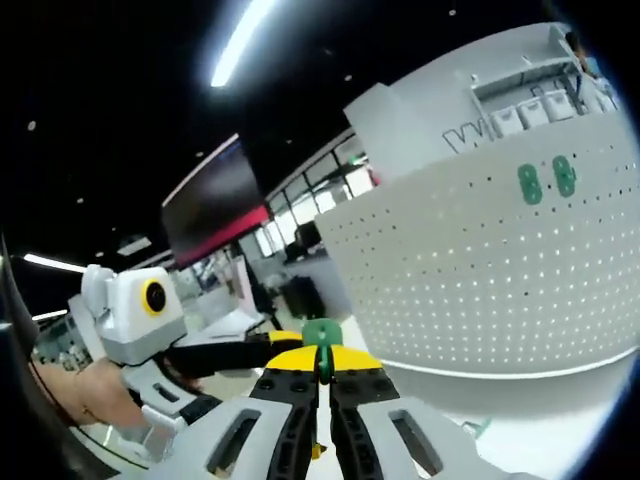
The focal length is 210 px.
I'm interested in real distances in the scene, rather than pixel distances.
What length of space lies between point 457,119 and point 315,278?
268.9 cm

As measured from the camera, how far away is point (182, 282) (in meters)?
4.521

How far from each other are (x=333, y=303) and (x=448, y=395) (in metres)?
2.310

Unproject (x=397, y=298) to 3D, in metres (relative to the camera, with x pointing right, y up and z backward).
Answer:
(0.127, -0.088, -0.344)

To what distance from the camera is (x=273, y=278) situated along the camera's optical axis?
484.5 centimetres

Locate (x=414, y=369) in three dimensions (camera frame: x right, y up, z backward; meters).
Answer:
(0.193, -0.261, -0.370)

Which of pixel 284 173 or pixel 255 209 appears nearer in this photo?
pixel 255 209

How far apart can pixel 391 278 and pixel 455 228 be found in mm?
142

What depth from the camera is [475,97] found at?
115.8cm

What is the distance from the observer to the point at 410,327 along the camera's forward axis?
13.54 inches

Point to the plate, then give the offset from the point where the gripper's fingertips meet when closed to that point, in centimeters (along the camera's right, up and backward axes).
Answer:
[500,290], offset (22.3, -0.2, -7.8)

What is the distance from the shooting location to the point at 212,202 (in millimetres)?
696

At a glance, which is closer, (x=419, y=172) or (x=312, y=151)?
(x=419, y=172)

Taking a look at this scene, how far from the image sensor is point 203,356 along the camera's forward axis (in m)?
0.145

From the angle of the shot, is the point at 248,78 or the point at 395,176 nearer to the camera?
the point at 248,78

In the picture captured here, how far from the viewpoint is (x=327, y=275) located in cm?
245.6

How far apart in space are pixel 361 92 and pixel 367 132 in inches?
25.19

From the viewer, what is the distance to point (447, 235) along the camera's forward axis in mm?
244
